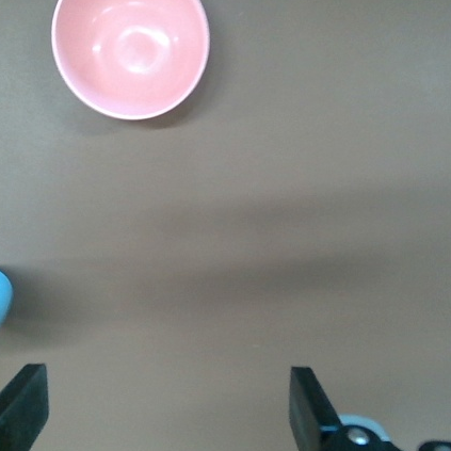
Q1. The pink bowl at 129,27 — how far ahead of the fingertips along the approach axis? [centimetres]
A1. 26 cm

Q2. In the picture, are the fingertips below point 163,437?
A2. no

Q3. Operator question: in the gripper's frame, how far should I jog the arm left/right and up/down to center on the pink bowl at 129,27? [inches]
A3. left by 2 in / up by 9 in

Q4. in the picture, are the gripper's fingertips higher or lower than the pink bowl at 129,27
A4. lower

